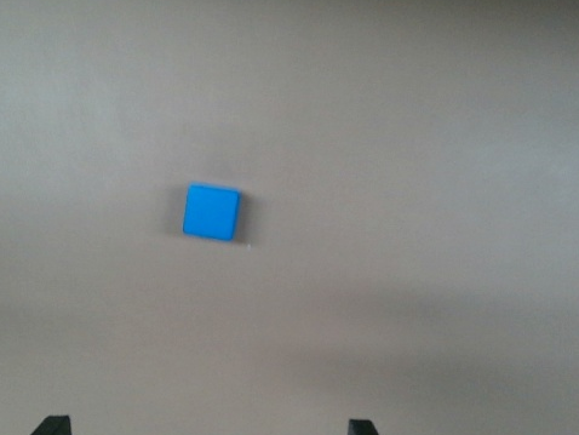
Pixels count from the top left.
What's the actual width across the blue block located at (211, 204), in millimeters? A rough figure will do.
51
